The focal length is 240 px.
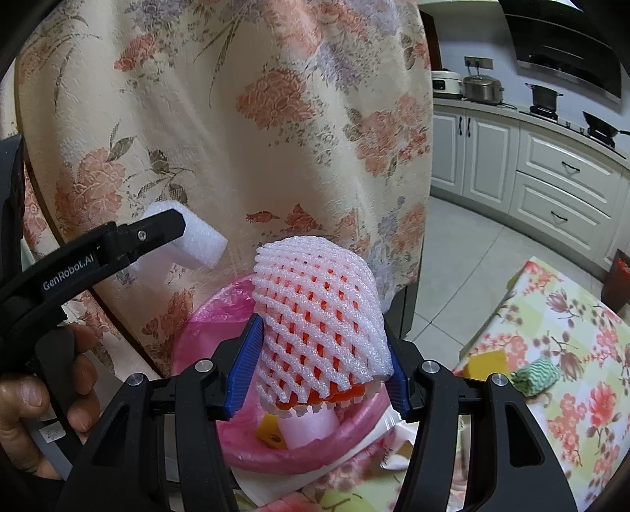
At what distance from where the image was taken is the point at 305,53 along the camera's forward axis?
0.195 metres

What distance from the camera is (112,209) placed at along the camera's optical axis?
16.7 cm

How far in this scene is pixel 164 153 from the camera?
0.203m

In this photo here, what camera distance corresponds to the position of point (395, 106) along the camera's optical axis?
33.4 cm

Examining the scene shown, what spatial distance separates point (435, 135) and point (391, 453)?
5.949ft

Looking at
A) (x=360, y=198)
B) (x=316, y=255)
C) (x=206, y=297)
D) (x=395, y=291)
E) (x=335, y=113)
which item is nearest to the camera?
(x=316, y=255)

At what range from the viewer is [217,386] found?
7.0 cm

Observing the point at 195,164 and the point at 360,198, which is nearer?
the point at 195,164

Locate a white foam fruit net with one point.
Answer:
(319,311)

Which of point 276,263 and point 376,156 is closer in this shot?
point 276,263

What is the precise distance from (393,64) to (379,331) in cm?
41.1

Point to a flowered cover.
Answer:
[551, 315]

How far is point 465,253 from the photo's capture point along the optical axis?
1209mm

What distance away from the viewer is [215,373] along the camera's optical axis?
73 mm

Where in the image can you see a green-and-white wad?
[538,374]

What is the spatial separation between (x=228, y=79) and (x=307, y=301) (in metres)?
0.246

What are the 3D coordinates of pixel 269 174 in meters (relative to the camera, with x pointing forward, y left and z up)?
(0.271, 0.055, 0.101)

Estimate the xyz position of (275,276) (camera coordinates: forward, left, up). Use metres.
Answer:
(0.135, 0.023, -0.009)

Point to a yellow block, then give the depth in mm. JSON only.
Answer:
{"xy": [486, 364], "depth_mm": 195}

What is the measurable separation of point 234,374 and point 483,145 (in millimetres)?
1708

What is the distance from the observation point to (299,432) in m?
0.253
